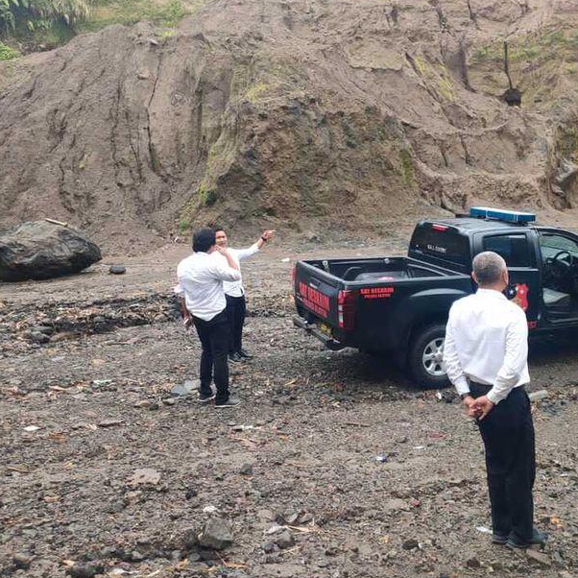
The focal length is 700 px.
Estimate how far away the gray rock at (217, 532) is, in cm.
392.6
